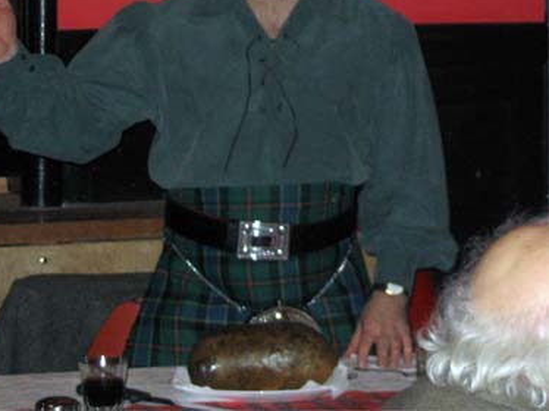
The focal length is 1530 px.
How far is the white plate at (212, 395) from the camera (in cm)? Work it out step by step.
Edge pixels: (171, 384), (349, 383)
Real span ≈ 27.4 cm
Apparent span = √((349 − 171)² + (384 − 383)²) = 178 px
Distance from the camera = focal length × real span / apparent span = 1530 × 27.4 / 178 = 235.5 cm
